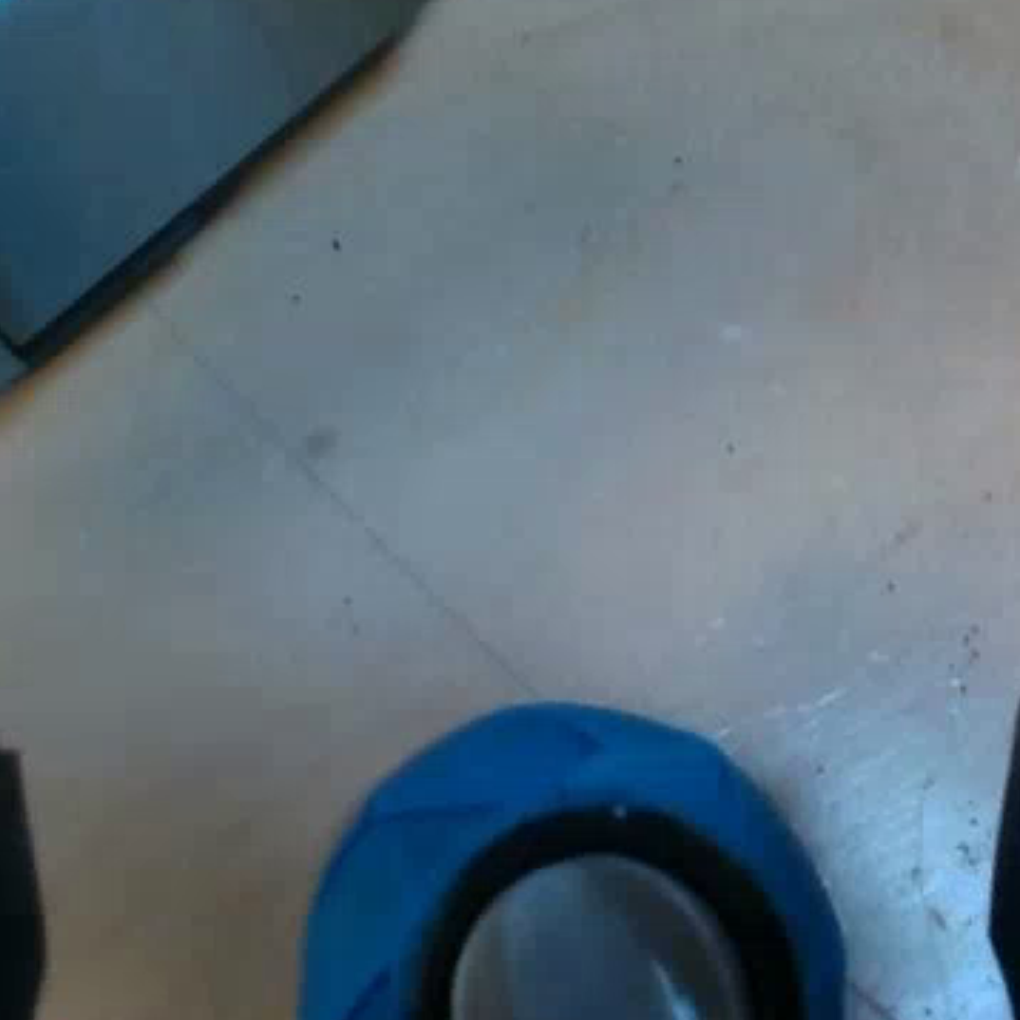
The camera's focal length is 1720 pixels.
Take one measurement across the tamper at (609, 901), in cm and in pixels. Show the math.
Physical span ~ 4.8 cm
Edges: (314, 901), (827, 901)
Span in pixels = 827 - 314 = 513 px
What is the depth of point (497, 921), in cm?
10.5
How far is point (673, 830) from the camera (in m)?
0.11
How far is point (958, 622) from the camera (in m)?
0.18
